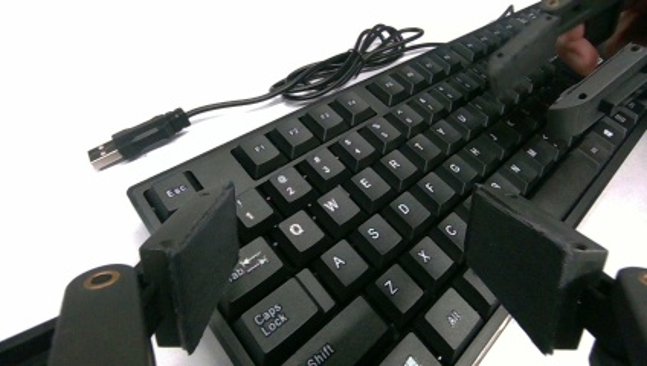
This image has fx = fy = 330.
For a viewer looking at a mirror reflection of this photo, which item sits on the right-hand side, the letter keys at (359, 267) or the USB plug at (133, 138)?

the USB plug

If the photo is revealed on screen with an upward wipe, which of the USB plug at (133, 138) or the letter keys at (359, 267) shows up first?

the letter keys

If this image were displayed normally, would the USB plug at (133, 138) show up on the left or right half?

left

